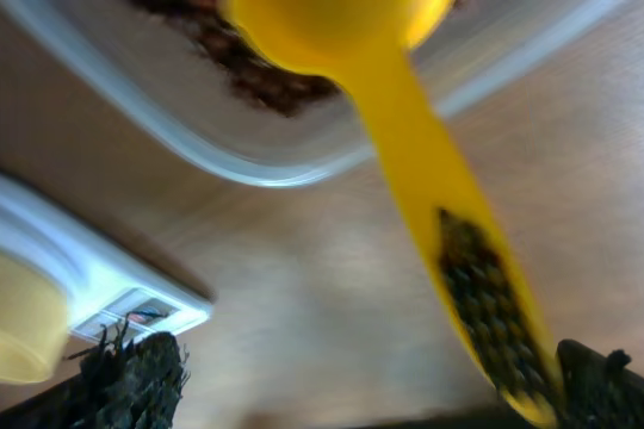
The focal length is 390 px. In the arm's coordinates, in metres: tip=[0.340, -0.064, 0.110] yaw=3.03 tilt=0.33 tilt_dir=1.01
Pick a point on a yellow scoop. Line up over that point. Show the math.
Yellow scoop: at (339, 39)
Going straight down, the gripper lands at: (407, 123)
Error right in the image ≈ -0.016 m
Error up in the image ≈ 0.059 m
Image right, in the arm's axes = (cos(yaw), sin(yaw)) = (cos(3.03), sin(3.03)) = (-0.994, 0.111)
Image up, in the arm's axes = (-sin(yaw), cos(yaw)) = (-0.111, -0.994)
Move = error right * image right + error up * image up = -0.016 * (-0.994, 0.111) + 0.059 * (-0.111, -0.994) = (0.009, -0.060) m
Target = tip + move = (0.340, -0.064) + (0.009, -0.060) = (0.349, -0.124) m
Length of the move = sqrt(0.009^2 + (-0.060)^2) = 0.061 m
Lined up to begin with (within 0.02 m)? 0.061 >= 0.02, so no
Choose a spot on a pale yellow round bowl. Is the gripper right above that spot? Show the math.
Pale yellow round bowl: at (29, 304)
Going straight down, the gripper lands at: (407, 123)
Error right in the image ≈ -0.239 m
Error up in the image ≈ -0.124 m
Image right, in the arm's axes = (cos(yaw), sin(yaw)) = (cos(3.03), sin(3.03)) = (-0.994, 0.111)
Image up, in the arm's axes = (-sin(yaw), cos(yaw)) = (-0.111, -0.994)
Move = error right * image right + error up * image up = -0.239 * (-0.994, 0.111) + (-0.124) * (-0.111, -0.994) = (0.251, 0.097) m
Target = tip + move = (0.340, -0.064) + (0.251, 0.097) = (0.591, 0.033) m
Length of the move = sqrt(0.251^2 + 0.097^2) = 0.269 m
Lined up (within 0.02 m)? 0.269 >= 0.02, so no
